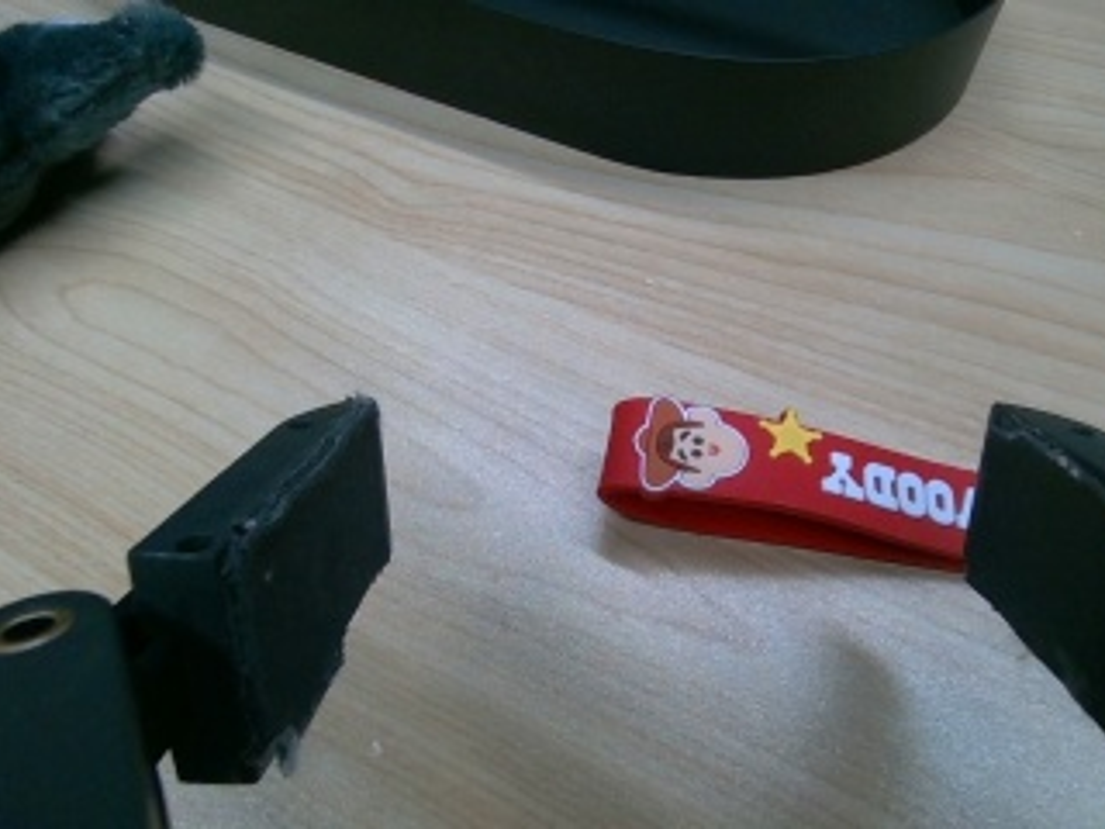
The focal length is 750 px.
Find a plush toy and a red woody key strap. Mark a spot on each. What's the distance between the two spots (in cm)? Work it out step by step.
Plush toy: at (5, 105), depth ≈ 14.5 cm
Red woody key strap: at (713, 471), depth ≈ 11.5 cm
Offset across the image ≈ 15.0 cm
Depth offset = 14.5 − 11.5 = 3.0 cm
Straight-line distance = √(offset across the image² + depth offset²) = √(15.0² + 3.0²) = 15.3 cm
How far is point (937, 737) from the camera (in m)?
0.107
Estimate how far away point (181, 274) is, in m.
0.158
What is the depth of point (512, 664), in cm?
11.2
